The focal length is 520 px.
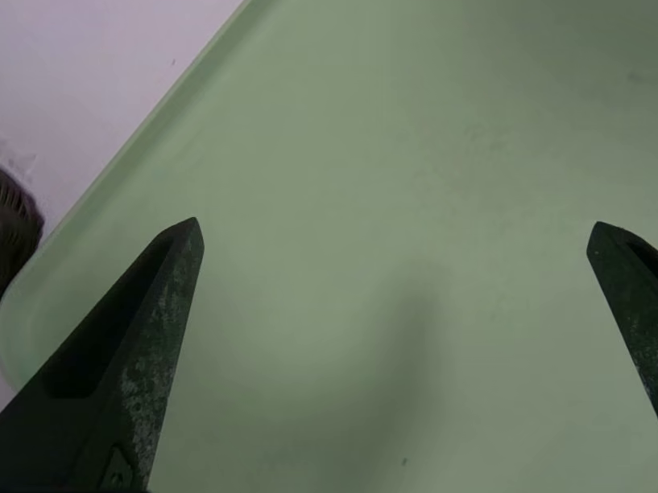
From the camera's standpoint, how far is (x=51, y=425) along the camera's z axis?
0.231 ft

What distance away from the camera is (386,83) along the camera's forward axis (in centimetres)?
22.8

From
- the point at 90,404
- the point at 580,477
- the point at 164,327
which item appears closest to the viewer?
the point at 90,404

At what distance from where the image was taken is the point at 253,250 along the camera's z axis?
23.1cm

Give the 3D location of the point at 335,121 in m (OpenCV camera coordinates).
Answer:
(0.003, -0.055, 0.231)

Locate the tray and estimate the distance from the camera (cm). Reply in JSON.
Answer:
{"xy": [448, 124], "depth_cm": 22.0}

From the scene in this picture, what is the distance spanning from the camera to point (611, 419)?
191 millimetres

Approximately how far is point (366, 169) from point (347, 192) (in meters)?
0.01

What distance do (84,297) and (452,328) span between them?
167 mm

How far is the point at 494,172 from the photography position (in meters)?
0.21

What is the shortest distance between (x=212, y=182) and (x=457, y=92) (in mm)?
116

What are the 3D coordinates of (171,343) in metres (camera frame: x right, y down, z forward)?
(-0.030, 0.019, 0.101)

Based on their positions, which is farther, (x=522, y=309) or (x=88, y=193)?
(x=88, y=193)

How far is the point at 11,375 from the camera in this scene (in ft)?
0.80

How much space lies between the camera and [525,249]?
0.677ft

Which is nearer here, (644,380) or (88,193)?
(644,380)

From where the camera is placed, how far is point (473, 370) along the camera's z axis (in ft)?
0.67

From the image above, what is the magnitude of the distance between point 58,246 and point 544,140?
0.22m
